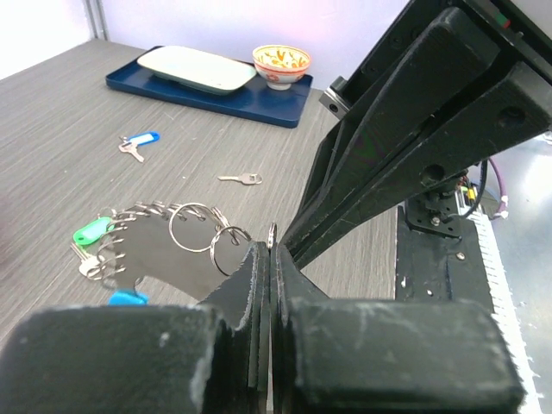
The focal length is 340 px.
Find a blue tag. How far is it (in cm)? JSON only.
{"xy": [144, 138], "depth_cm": 50.8}
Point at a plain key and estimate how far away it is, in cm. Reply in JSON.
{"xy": [246, 178], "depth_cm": 46.8}
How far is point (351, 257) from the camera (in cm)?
39.1
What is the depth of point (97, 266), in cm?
34.2
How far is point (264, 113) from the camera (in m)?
0.60
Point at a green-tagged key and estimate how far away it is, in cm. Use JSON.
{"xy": [89, 235], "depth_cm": 36.3}
